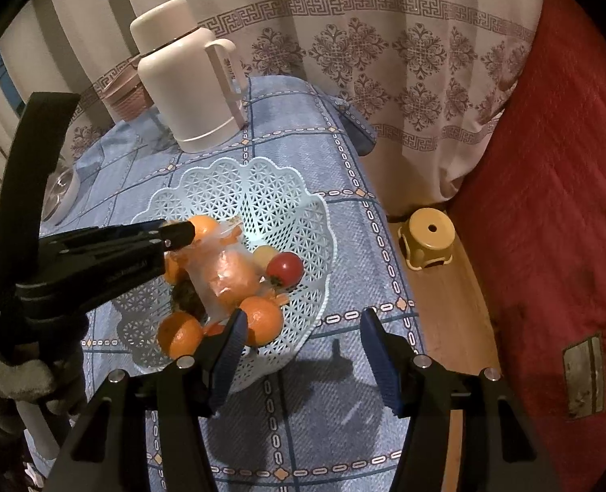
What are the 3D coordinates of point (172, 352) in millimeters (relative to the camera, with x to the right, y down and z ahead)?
(-103, 83, 162)

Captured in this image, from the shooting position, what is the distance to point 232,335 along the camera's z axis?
9.7 centimetres

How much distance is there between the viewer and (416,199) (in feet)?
2.864

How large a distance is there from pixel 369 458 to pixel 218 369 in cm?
16.1

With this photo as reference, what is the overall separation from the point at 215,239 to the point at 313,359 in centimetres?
12.8

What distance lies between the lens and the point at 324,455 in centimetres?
14.4

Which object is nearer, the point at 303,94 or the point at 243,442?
the point at 243,442

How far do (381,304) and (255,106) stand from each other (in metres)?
0.377

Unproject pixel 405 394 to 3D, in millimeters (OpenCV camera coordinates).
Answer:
(34, 49, 66)

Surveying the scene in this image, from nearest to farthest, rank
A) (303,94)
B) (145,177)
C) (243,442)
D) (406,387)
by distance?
(406,387) → (243,442) → (145,177) → (303,94)

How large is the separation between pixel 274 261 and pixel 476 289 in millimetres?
988

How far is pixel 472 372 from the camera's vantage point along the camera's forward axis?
0.680 metres

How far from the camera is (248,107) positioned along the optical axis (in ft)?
1.259

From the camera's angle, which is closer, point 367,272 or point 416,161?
point 367,272

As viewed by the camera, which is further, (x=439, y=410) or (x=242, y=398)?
(x=242, y=398)

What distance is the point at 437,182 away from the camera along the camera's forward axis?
2.586 ft

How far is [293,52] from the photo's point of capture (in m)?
0.431

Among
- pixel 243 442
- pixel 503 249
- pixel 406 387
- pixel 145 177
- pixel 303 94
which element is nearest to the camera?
pixel 406 387

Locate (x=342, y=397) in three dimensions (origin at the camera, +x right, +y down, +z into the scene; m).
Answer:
(0.031, 0.120, 0.168)

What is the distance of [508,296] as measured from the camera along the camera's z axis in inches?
25.68

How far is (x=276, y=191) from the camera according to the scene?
0.234 metres

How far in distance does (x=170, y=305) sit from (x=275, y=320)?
0.126 metres

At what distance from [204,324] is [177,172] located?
235 mm
